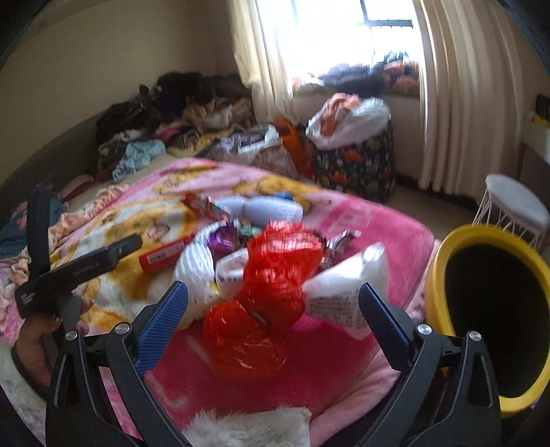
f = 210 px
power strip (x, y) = Not in view.
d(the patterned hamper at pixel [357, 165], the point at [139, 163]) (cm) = 124.1
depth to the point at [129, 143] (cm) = 120.2
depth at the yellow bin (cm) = 16.9
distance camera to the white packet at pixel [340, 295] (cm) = 14.4
